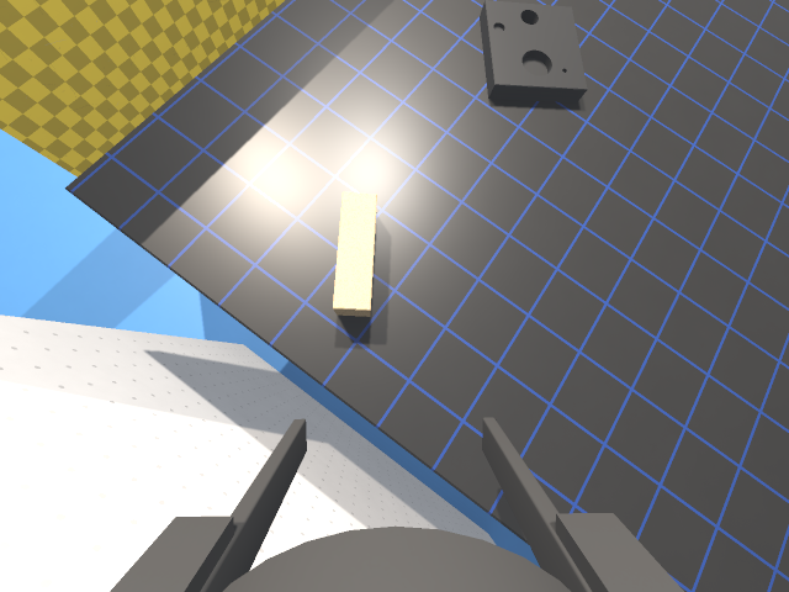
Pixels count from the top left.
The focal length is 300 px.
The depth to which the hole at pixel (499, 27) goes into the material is 0.3 cm.
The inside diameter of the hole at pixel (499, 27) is 1.2 cm.
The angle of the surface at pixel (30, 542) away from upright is 0°.
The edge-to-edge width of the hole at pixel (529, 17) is 1.9 cm.
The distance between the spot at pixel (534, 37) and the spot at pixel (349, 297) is 32.5 cm.
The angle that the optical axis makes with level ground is 77°.
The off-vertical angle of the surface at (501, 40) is 90°.
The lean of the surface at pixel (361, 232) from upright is 90°.
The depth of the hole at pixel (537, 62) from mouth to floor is 0.8 cm.
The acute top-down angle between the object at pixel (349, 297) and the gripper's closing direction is 87°.
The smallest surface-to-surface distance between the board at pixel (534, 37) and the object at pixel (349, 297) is 17.1 cm.
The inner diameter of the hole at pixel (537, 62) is 3.1 cm.
